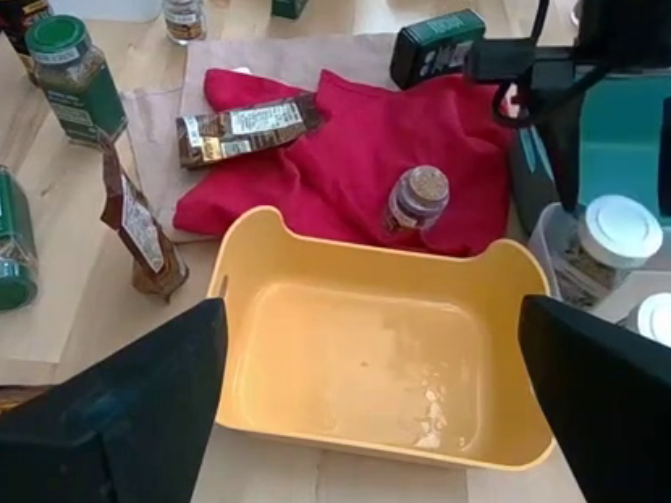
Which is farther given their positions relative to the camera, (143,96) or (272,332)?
(143,96)

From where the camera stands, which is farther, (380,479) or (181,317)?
(380,479)

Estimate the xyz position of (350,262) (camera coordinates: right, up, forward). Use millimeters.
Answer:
(10, -8, 385)

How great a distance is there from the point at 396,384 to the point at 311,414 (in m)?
0.064

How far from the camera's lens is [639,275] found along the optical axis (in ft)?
1.425

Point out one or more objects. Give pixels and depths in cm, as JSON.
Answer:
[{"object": "yellow bin", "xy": [367, 351], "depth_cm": 38.3}, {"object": "red cloth", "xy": [337, 141], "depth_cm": 45.5}]

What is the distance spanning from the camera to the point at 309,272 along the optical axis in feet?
1.303

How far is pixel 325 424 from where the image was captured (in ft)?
1.164

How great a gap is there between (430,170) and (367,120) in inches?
4.59

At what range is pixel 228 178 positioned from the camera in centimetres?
42.7

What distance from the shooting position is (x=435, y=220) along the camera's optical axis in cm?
40.7

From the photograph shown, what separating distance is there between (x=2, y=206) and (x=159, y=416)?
0.380 m

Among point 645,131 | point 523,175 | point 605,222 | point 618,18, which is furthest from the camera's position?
point 645,131

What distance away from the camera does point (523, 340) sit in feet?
0.352

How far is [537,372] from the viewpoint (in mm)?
100

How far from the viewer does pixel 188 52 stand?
0.532 meters

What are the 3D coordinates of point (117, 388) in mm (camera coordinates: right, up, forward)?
(-28, -18, 67)

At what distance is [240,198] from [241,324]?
9.8cm
